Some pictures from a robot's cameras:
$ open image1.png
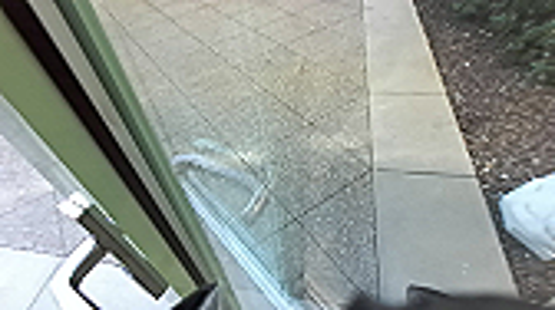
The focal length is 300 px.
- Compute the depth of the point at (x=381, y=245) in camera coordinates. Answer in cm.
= 113
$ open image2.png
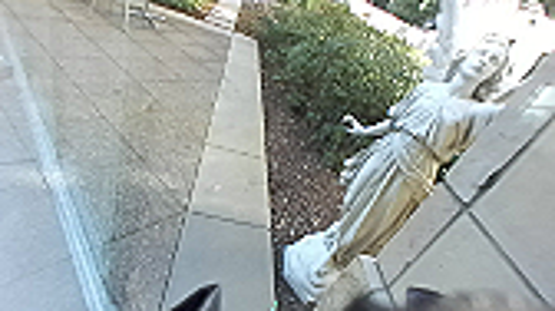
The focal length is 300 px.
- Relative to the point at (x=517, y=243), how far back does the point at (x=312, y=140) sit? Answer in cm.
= 202
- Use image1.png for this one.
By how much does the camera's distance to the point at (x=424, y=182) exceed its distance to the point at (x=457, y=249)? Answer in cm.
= 19
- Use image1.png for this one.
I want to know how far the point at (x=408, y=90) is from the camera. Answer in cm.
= 169
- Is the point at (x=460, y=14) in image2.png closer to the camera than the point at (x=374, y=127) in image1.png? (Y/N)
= Y
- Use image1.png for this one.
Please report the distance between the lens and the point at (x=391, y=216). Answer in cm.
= 119
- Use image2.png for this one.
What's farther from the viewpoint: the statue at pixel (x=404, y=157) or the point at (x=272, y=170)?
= point at (x=272, y=170)
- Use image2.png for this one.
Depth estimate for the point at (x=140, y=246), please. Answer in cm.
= 111
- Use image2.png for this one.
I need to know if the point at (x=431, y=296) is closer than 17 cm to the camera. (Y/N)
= N
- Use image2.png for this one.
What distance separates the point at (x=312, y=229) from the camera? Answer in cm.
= 167
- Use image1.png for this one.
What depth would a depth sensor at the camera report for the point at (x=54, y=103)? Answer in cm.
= 22
